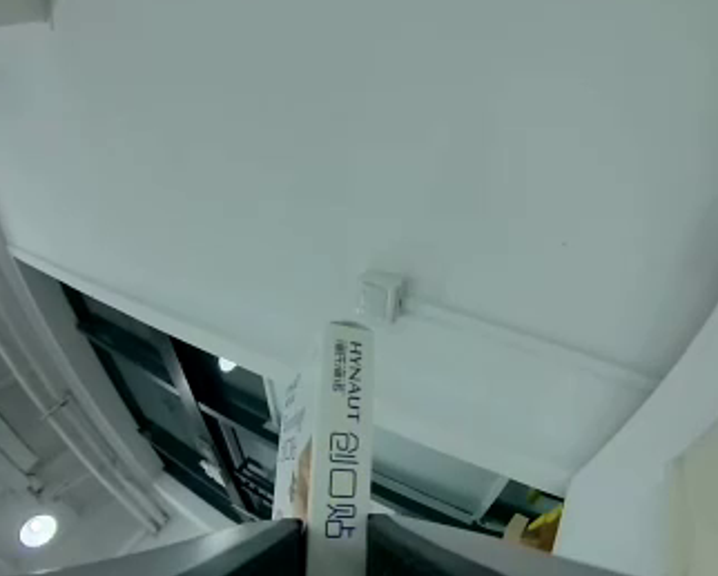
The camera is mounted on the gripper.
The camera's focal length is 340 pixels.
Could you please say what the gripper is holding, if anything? The gripper is holding a slim box with printed lettering on it.
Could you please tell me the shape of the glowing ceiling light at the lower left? Round
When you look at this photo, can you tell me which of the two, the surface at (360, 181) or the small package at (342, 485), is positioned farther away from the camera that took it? The surface at (360, 181)
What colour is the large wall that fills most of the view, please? The wall is white, with a slightly greenish-grey tint.
